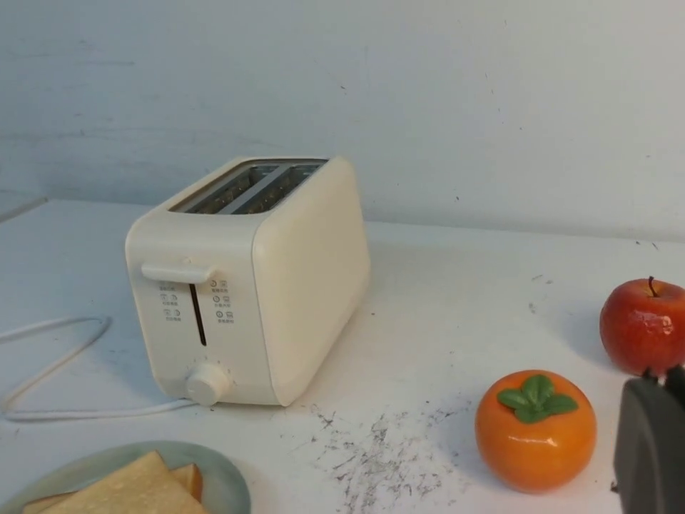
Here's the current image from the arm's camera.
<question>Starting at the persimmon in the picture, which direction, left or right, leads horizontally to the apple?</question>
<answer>right</answer>
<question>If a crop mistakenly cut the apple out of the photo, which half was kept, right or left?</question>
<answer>left</answer>
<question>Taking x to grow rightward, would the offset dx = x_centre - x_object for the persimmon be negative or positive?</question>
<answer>negative</answer>
